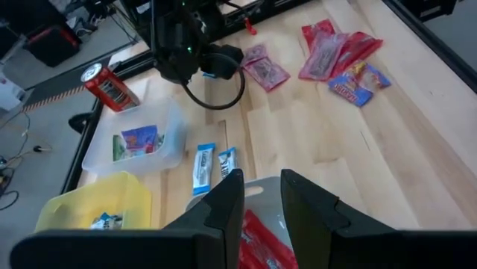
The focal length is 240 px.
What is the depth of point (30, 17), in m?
3.256
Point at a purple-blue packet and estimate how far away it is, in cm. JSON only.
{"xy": [139, 137], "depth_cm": 49.0}
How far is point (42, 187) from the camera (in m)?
2.040
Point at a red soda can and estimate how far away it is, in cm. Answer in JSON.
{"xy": [100, 79], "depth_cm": 51.7}
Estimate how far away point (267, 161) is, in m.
0.383
